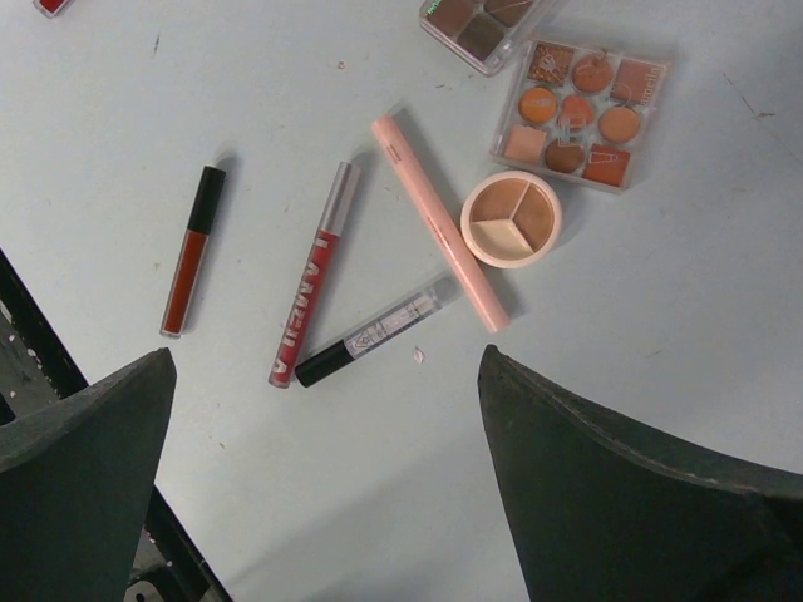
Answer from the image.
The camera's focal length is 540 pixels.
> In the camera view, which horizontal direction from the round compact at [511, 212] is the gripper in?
left
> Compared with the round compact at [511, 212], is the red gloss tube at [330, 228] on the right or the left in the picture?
left
